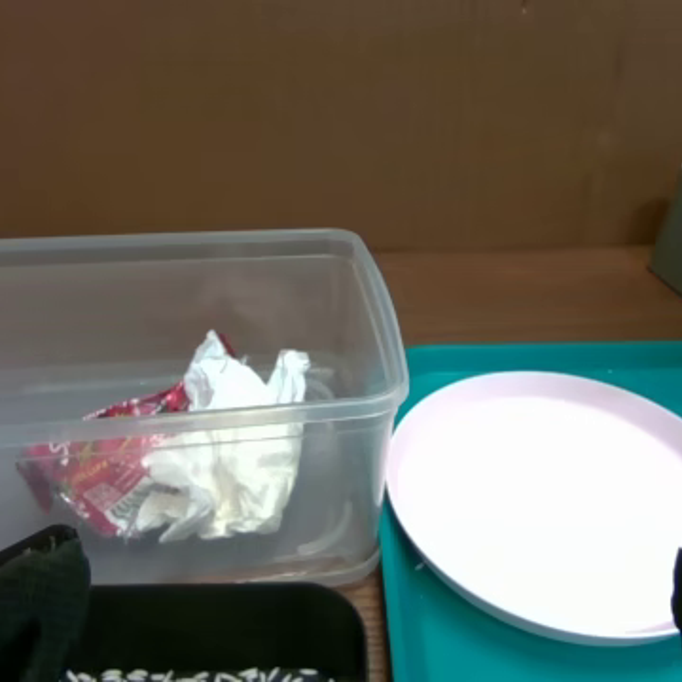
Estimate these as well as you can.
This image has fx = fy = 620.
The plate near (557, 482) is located 261 millimeters from the end effector's fingertips.
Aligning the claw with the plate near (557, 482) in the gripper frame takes 95 millimeters right and 143 millimeters down.
